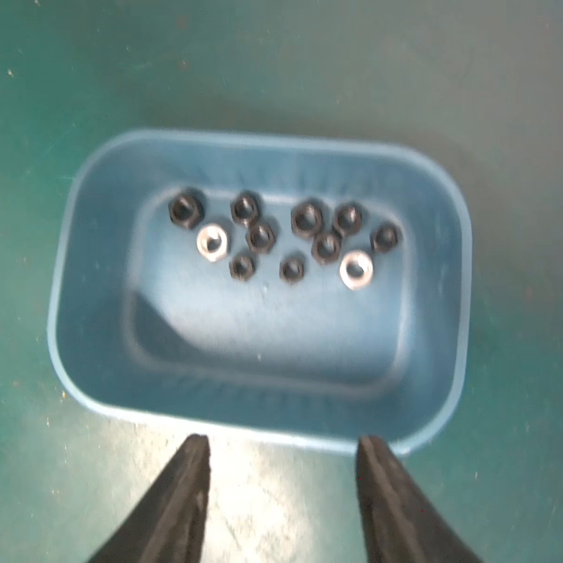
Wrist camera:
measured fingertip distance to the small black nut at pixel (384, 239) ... 188 millimetres
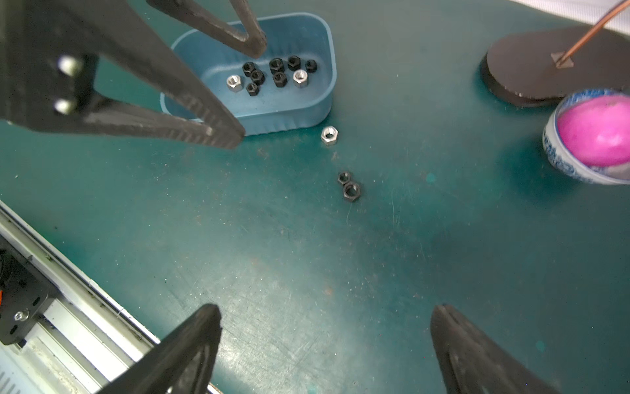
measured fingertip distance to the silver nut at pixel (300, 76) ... 377 millimetres
